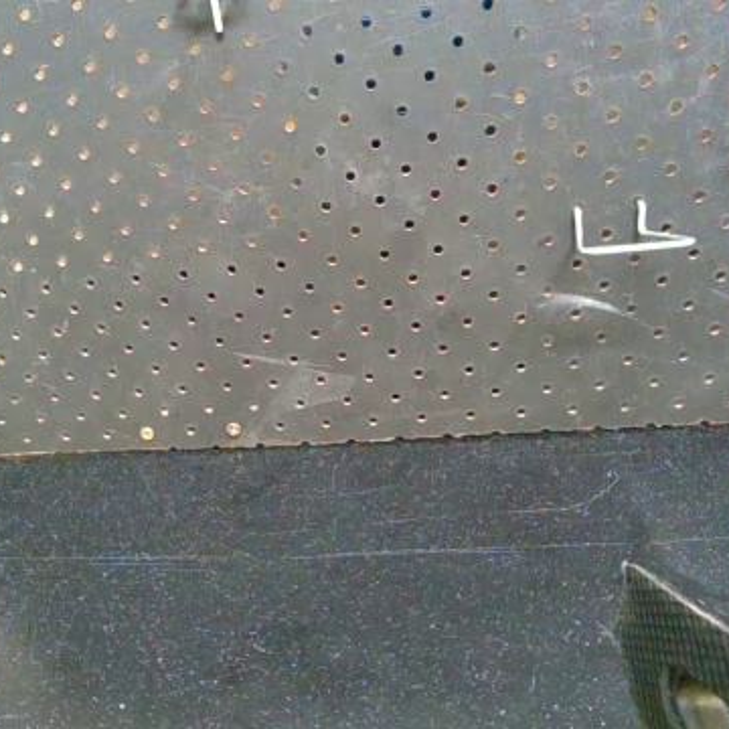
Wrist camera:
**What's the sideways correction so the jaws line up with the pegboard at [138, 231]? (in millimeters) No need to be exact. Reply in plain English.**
Roughly 91 millimeters left for the pegboard.

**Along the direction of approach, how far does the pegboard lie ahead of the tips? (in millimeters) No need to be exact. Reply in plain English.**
Roughly 256 millimeters ahead of the tips.

